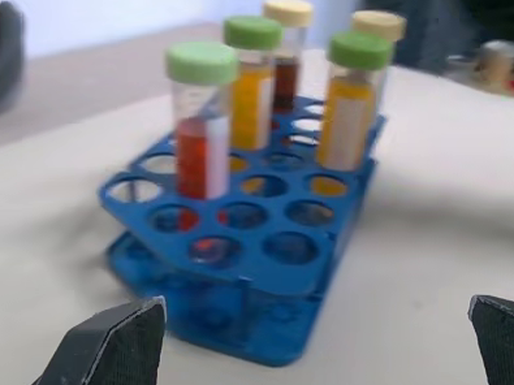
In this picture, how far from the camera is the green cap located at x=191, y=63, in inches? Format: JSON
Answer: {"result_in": 9.3}
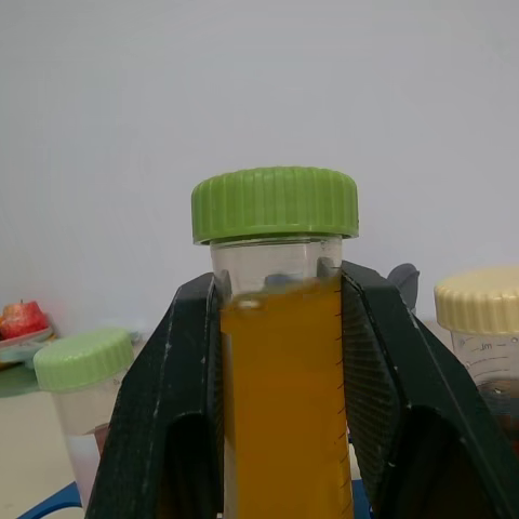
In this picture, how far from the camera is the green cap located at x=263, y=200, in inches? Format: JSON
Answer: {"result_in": 2.9}
